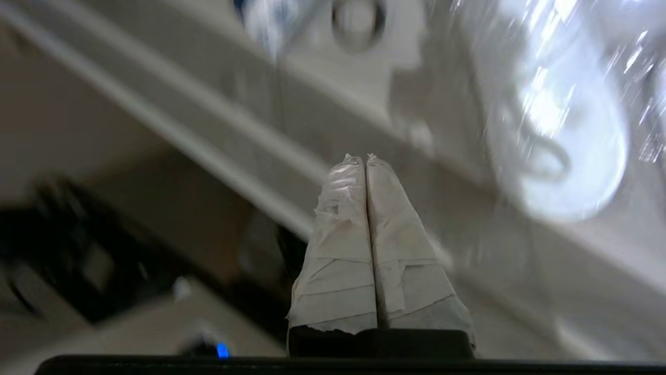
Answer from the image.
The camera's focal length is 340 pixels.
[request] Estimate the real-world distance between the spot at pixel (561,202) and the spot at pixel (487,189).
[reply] About 8.3 centimeters
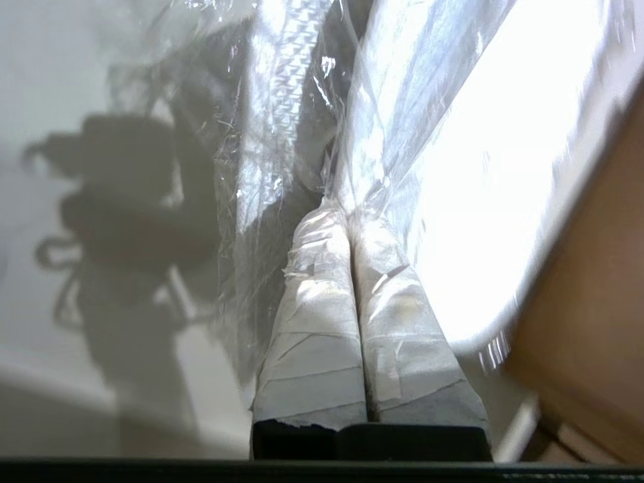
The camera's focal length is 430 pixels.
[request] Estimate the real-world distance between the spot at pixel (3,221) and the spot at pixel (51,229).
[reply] About 4.4 centimeters
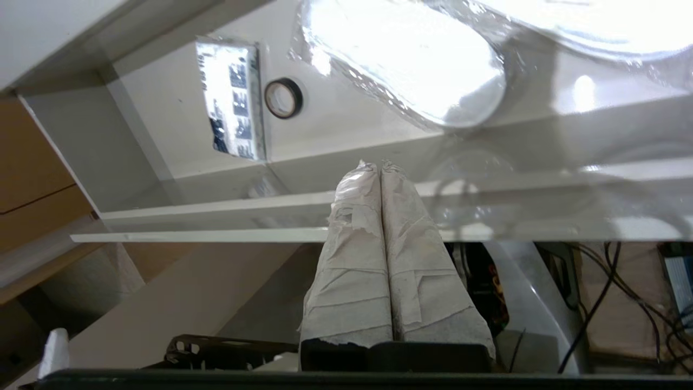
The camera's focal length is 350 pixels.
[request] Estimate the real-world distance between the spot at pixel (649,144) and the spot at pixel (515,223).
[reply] About 14.6 centimeters
